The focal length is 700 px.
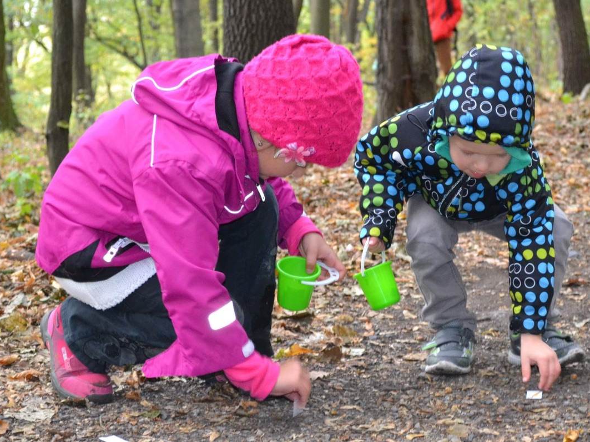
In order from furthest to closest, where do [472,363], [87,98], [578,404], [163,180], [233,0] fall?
[87,98]
[233,0]
[472,363]
[578,404]
[163,180]

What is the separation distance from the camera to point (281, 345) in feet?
10.6

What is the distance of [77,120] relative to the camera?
14.7 meters

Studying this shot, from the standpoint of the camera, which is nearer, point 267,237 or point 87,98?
point 267,237

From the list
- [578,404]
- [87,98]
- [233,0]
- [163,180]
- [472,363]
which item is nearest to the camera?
[163,180]

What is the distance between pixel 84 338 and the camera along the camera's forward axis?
251 centimetres

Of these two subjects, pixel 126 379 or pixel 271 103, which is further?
pixel 126 379

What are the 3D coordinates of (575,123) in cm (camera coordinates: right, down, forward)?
(336, -117, 843)

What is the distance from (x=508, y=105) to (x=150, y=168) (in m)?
1.12

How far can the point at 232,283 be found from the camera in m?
2.60

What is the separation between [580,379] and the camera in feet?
8.69

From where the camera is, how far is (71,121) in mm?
15749

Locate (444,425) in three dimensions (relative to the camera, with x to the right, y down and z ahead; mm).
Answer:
(495, 677, 2323)

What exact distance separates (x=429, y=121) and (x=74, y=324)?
4.95 ft

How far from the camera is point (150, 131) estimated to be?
2.12m

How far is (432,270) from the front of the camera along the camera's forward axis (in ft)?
9.24

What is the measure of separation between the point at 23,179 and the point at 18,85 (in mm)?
23082

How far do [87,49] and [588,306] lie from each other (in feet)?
51.9

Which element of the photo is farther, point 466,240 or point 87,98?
point 87,98

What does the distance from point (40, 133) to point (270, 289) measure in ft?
45.4

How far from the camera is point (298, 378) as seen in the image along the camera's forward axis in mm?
2160

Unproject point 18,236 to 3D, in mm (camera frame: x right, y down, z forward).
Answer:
(-2099, 118, 5348)

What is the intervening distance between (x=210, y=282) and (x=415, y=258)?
1.10 meters
